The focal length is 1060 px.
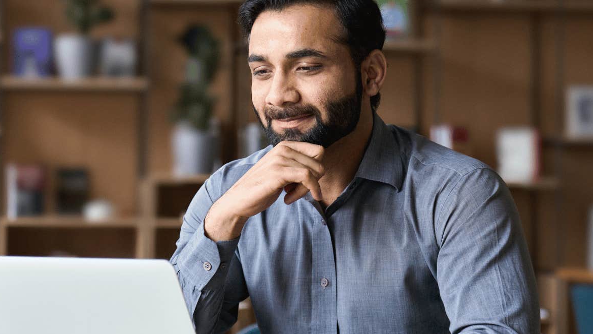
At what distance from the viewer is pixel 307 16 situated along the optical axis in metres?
1.82

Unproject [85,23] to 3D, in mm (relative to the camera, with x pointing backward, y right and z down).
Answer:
(-4673, -940, -637)

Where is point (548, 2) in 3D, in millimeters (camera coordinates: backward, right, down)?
(-5056, 1183, -774)

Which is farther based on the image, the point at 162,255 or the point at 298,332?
the point at 162,255

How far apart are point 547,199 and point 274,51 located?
368 cm

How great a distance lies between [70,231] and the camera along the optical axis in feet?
15.8

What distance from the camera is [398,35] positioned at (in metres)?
4.92

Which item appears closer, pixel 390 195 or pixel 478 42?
pixel 390 195

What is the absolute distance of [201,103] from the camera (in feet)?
15.4

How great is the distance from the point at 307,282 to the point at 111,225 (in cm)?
297

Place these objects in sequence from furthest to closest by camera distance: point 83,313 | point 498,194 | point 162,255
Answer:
point 162,255, point 498,194, point 83,313

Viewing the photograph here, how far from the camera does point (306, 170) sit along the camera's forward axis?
1.68 meters

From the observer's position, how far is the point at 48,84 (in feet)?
15.2

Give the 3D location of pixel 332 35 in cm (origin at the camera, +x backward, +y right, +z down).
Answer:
(-183, 6, -23)

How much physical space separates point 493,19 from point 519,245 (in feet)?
12.2

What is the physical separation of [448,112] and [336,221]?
342 centimetres

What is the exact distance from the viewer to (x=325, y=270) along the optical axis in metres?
1.82

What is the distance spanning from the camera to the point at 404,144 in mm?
1880

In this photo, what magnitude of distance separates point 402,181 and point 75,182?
3.25 metres

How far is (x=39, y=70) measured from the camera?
15.4 feet

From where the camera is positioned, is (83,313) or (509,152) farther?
(509,152)

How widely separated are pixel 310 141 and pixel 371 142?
12cm

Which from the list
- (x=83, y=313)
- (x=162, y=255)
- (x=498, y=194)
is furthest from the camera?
(x=162, y=255)
